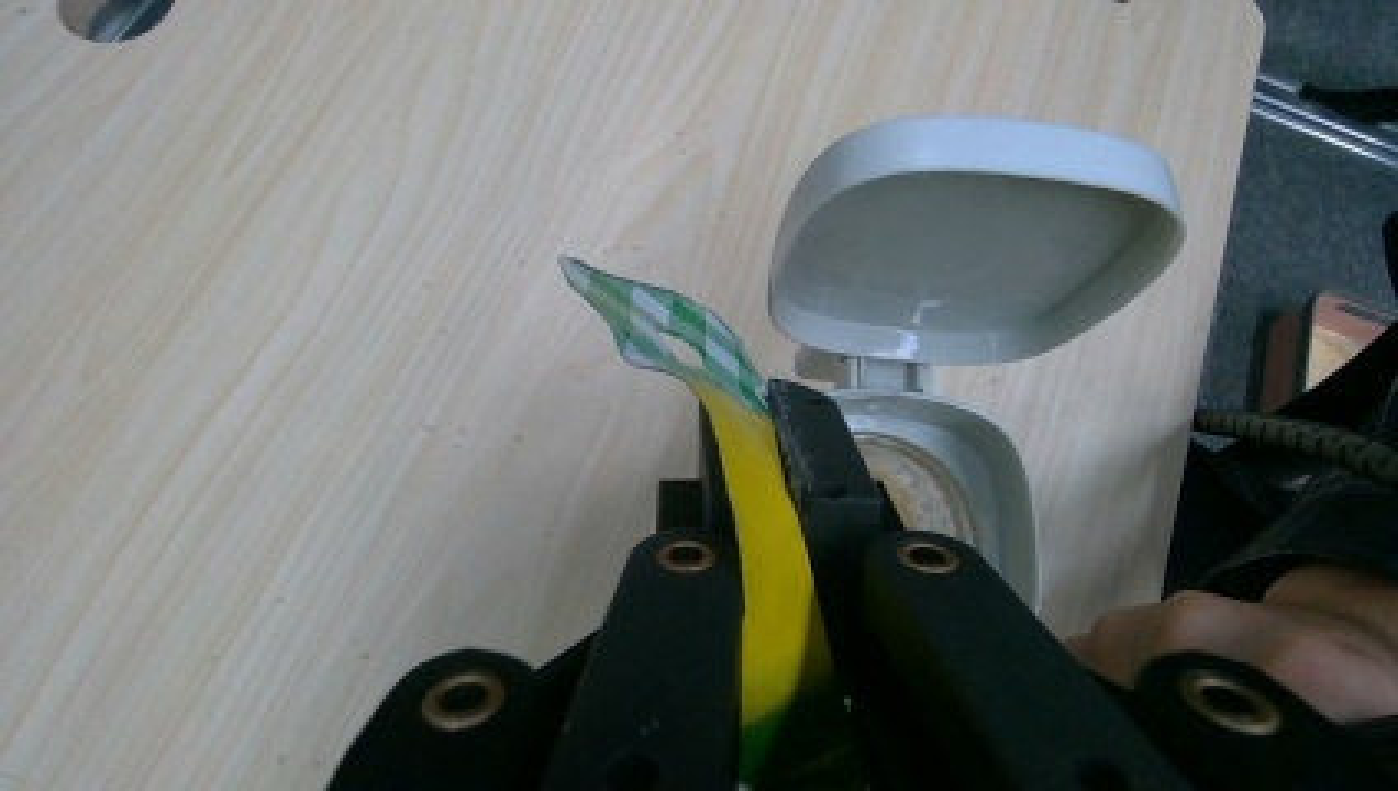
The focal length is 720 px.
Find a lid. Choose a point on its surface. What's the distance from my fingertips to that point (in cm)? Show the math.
Where the fingertips would meet: pixel (760, 443), depth: about 11.4 cm
Lid: pixel (977, 232), depth: about 14.3 cm
Forward = object depth - fingertip depth = 14.3 - 11.4 = 2.9 cm
Right of the fingertips: about 4.6 cm
Down from the fingertips: about -4.0 cm
Distance = sqrt(forward^2 + right^2 + down^2) = sqrt(2.9^2 + 4.6^2 + (-4.0)^2) = 6.8 cm
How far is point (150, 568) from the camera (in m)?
0.26
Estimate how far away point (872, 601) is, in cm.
7.1
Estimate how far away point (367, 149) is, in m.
0.31
